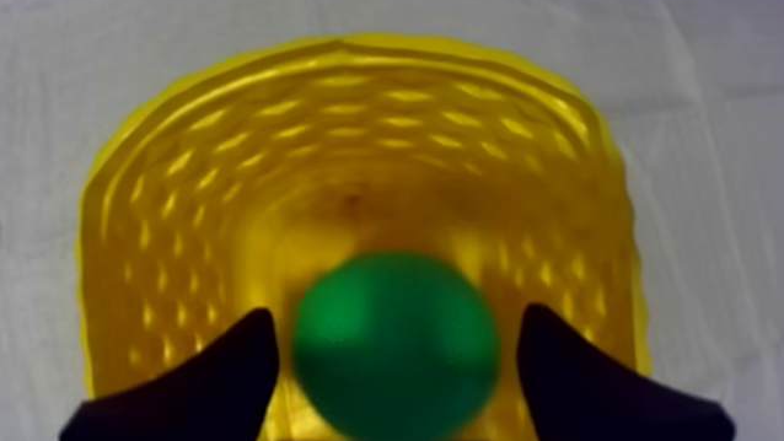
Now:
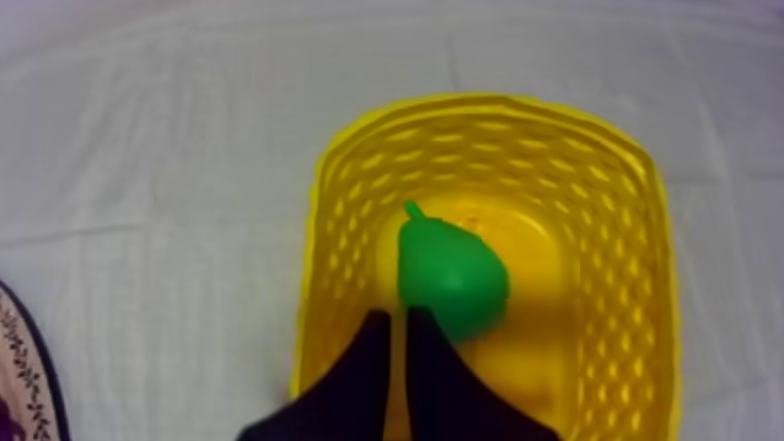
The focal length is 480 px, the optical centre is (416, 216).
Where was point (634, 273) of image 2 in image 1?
[580, 277]
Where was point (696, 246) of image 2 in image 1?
[666, 194]
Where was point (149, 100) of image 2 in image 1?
out of view
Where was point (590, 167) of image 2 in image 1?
[503, 120]
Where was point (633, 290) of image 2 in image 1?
[580, 299]
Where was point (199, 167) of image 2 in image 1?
[36, 181]
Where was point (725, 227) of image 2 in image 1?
[703, 165]
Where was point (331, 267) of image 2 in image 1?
[146, 323]
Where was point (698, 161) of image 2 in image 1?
[662, 79]
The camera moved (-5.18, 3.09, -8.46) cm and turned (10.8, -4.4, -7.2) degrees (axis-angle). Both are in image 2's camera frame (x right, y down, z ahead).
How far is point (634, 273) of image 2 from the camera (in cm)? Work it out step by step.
In image 1: (580, 277)
Lens distortion: too large to triangulate
Depth by eye ≈ 24.8 cm
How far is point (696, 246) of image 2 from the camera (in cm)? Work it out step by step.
In image 1: (666, 194)
Lens distortion: too large to triangulate
Depth by eye ≈ 32.7 cm
